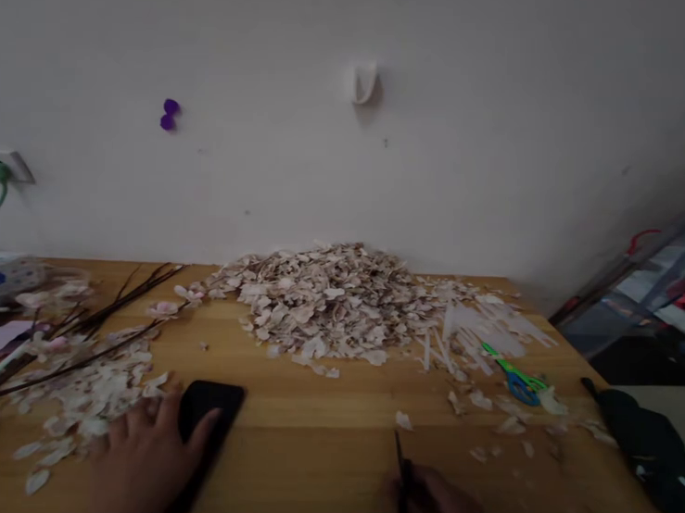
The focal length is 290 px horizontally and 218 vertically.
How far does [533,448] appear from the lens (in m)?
0.412

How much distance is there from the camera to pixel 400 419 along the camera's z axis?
42.1 centimetres

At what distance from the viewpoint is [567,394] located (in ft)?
1.629

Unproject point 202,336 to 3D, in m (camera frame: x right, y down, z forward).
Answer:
(-0.246, 0.187, 0.506)

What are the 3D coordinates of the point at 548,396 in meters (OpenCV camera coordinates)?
(0.311, 0.282, 0.472)

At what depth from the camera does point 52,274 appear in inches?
21.76

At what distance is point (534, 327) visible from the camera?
62.7cm

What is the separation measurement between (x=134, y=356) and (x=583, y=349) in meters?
1.497

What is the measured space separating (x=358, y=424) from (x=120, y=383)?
343mm

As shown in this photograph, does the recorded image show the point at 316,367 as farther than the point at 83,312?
No

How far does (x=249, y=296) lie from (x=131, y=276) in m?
0.291

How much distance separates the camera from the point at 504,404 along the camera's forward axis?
18.20 inches

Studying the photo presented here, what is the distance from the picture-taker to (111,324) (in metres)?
0.506

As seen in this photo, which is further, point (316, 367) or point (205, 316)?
point (205, 316)

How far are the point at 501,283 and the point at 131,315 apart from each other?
0.821 m

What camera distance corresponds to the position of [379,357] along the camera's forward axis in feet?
1.665

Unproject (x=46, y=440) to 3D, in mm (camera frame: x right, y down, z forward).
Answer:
(-364, 298, 346)

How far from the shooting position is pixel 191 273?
2.154 ft

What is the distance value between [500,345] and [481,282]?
0.234 meters

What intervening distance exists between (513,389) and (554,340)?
18.7 cm
